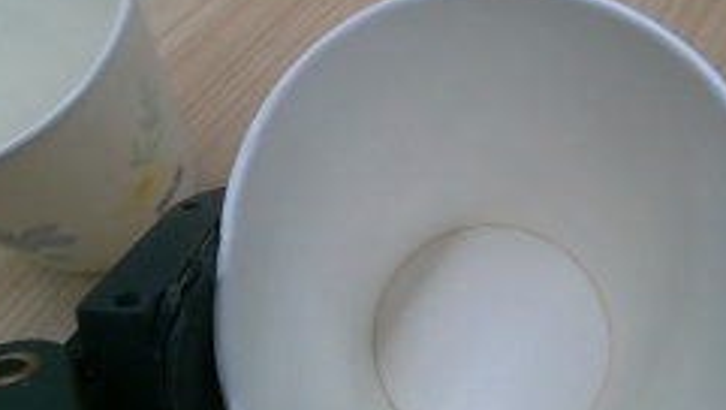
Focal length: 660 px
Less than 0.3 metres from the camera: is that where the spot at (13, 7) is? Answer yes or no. Yes.
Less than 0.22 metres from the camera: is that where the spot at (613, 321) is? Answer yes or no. Yes.
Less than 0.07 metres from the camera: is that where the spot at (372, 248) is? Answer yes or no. No.
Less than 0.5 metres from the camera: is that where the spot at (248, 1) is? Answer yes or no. Yes.
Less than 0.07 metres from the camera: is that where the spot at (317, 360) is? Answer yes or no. No.
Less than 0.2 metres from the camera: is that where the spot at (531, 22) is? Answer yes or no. Yes.
